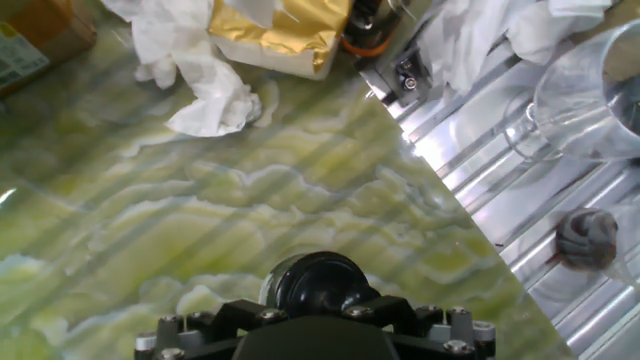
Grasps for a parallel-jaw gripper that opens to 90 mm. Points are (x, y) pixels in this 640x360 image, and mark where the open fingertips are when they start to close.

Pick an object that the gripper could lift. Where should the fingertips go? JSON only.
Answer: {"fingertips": [[591, 196], [605, 286]]}

